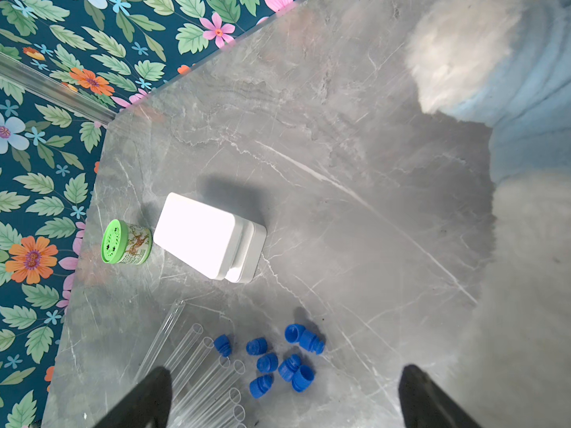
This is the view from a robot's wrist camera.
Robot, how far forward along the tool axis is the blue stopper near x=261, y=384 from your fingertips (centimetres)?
Approximately 10.8 centimeters
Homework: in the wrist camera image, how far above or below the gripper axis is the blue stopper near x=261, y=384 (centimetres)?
15.6 centimeters down
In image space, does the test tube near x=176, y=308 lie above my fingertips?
Yes
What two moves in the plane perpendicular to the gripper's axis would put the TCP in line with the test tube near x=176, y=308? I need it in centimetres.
14.6 centimeters to the left, 17.7 centimeters down
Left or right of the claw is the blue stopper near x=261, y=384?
Left
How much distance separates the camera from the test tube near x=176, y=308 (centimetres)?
Approximately 38.1 centimeters
